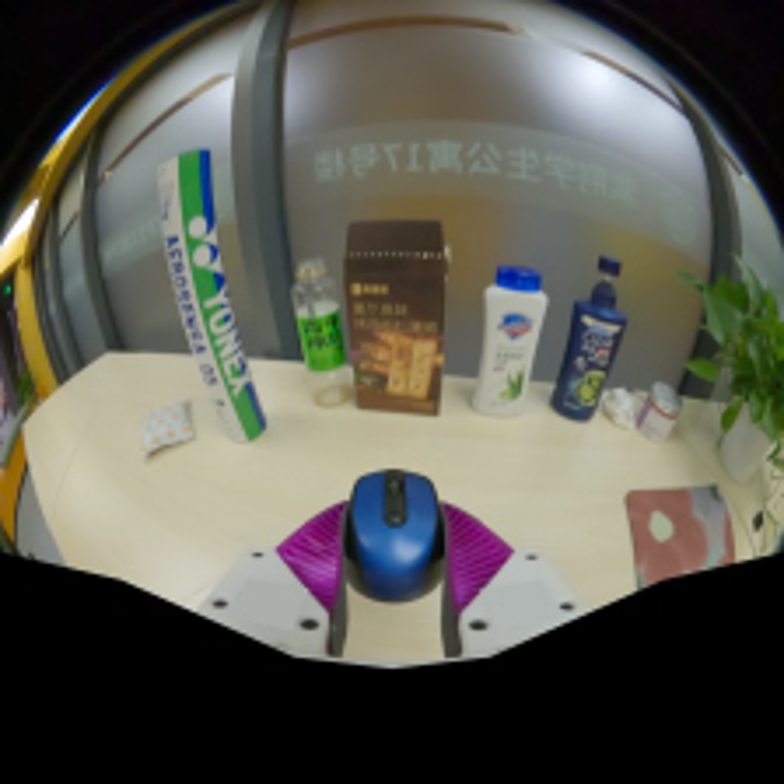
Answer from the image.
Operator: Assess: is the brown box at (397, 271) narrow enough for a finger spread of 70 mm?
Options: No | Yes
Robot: No
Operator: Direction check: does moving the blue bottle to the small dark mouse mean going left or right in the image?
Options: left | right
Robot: left
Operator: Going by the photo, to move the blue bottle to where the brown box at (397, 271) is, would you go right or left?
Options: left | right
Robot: left
